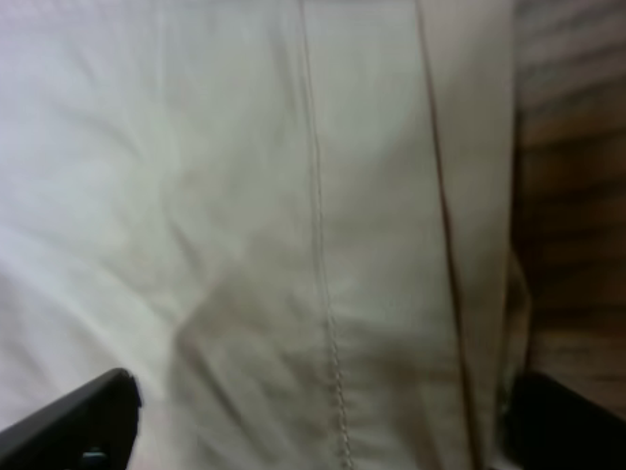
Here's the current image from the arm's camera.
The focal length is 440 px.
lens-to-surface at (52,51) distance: 14.8 cm
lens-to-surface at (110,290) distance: 16.3 cm
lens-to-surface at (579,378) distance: 11.0 cm
